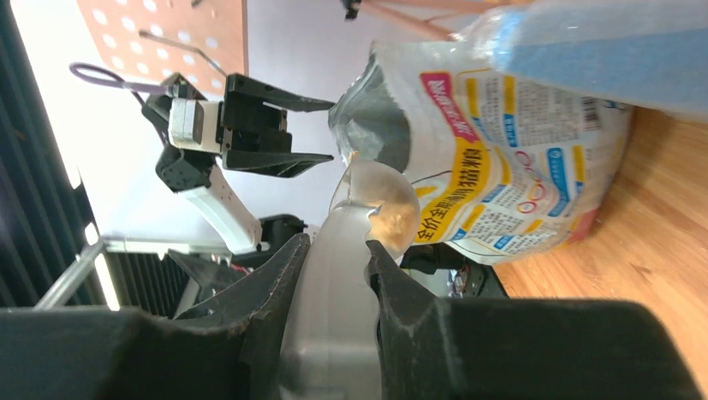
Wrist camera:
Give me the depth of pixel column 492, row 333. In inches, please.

1.3

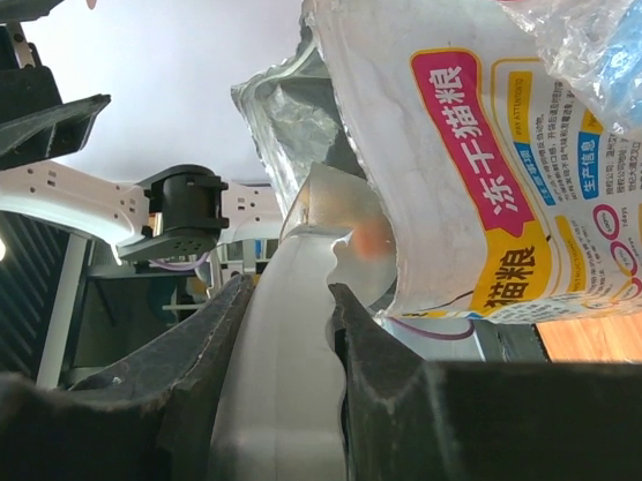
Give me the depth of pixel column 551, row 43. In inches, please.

6.1

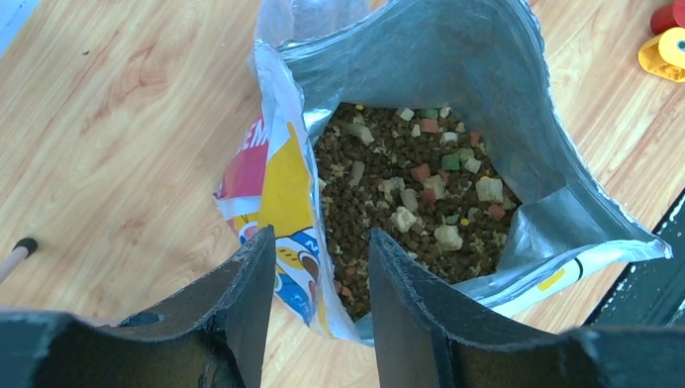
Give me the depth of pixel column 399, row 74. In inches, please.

11.1

